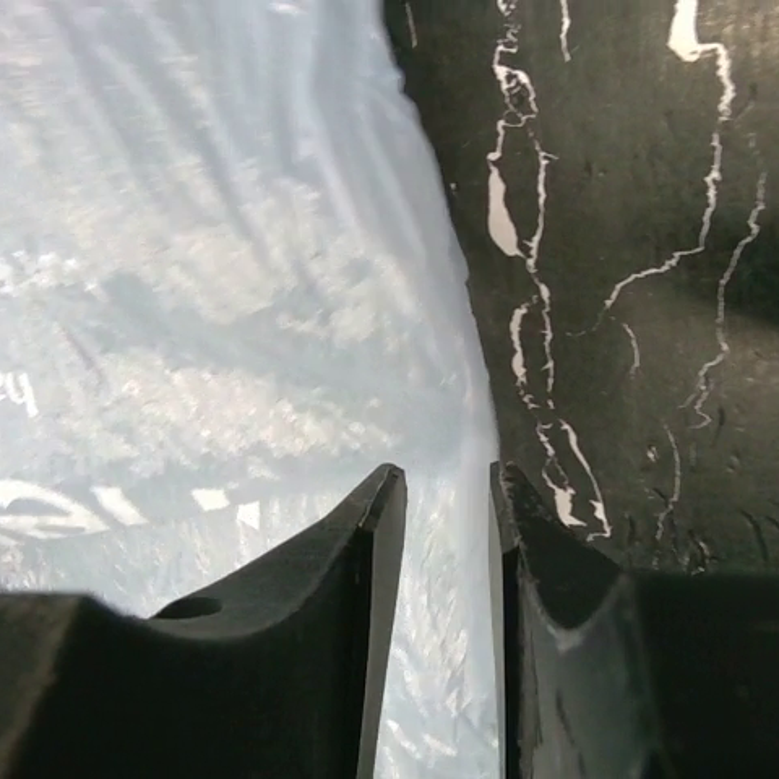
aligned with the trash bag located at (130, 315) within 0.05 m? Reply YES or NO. NO.
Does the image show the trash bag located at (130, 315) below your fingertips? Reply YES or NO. NO.
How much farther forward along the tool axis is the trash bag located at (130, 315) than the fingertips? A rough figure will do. 0.10 m.
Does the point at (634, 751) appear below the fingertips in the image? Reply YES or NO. YES.
